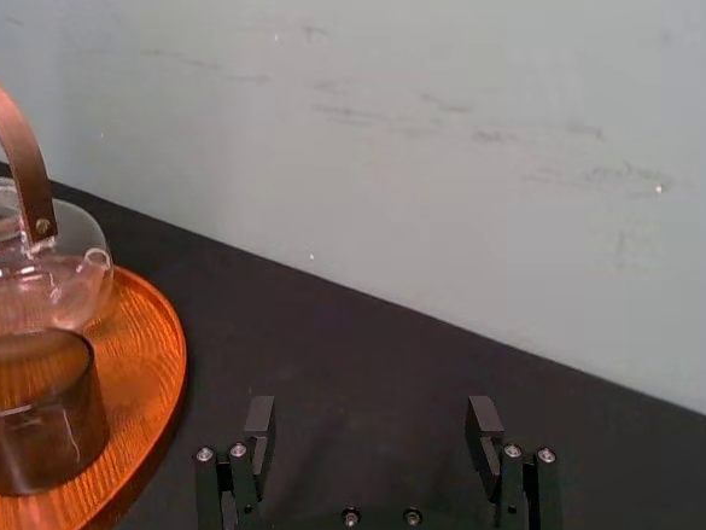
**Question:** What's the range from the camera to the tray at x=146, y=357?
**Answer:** ~33.9 cm

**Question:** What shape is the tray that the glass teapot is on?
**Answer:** Round

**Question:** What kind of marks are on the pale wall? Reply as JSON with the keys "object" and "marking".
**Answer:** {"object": "wall", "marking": "dark scuffs or smudges"}

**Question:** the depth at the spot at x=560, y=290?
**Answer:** ~36.6 cm

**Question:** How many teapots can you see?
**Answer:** One teapot

